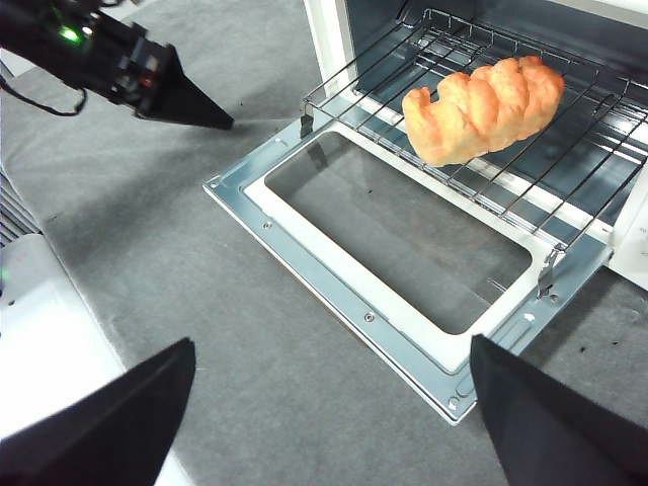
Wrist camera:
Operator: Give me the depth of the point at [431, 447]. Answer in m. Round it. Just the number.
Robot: 0.30
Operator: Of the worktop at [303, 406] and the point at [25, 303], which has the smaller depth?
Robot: worktop at [303, 406]
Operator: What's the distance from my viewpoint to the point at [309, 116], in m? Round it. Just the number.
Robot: 0.42
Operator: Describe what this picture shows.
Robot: A loaf of bread sits on a pulled-out wire rack above the open door of a small oven on a grey surface, with a robot arm's black pointed tip at the upper left.
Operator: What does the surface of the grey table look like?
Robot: It is a mottled, uneven grey with some darker patches and small specks.
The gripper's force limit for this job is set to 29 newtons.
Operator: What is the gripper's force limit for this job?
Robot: 29 newtons
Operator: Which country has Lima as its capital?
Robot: Peru
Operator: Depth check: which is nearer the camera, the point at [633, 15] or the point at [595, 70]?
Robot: point at [633, 15]
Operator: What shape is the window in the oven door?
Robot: A rectangle with rounded corners
